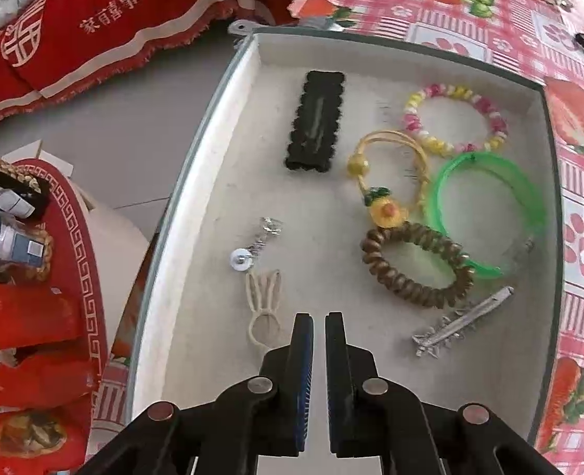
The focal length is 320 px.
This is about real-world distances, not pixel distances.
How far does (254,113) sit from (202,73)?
881 millimetres

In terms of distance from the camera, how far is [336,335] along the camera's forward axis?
103 mm

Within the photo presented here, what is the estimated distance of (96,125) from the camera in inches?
37.17

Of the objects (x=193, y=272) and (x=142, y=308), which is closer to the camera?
(x=142, y=308)

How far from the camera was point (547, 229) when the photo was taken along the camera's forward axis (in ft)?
0.47

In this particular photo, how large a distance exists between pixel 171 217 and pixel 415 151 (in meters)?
0.14

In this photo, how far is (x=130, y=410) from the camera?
0.448ft

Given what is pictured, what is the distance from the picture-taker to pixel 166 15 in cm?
72.7

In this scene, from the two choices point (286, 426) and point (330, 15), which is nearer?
point (286, 426)

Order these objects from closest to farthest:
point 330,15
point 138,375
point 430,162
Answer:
point 138,375, point 430,162, point 330,15

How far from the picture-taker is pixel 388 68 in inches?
7.57

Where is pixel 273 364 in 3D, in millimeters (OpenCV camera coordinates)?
(-6, 39, 95)

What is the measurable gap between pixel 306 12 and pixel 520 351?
30.6 cm

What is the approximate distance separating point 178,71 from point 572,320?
1.16 meters

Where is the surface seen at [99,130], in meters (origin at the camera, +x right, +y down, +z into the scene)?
(-0.681, -0.368, 0.935)

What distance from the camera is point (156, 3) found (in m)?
0.68

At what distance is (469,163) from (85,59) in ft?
3.86

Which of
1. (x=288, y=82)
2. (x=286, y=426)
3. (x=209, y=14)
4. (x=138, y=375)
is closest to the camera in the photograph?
(x=286, y=426)

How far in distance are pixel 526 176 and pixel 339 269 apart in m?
0.14

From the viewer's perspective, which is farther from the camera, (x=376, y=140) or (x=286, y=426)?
(x=376, y=140)

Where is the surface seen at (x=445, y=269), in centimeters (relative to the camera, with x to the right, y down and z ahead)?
(8.4, 1.7, 16.1)

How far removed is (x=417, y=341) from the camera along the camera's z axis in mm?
153

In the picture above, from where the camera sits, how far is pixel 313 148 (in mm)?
183
